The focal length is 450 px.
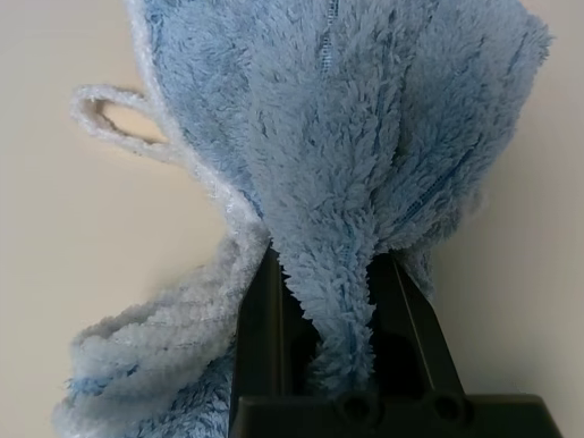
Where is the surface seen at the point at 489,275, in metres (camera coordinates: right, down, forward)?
(0.076, 0.021, 0.168)

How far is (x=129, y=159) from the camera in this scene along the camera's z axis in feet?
0.597

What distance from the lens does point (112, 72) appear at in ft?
0.598

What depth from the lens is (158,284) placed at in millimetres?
179

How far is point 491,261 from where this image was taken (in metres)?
0.168

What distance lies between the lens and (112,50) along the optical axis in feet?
0.600

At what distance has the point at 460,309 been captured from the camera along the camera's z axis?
0.168 m

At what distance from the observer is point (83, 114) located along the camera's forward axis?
0.177m

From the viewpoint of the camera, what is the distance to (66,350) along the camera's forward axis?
7.07 inches

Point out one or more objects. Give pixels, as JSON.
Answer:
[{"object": "rag", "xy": [338, 131]}]
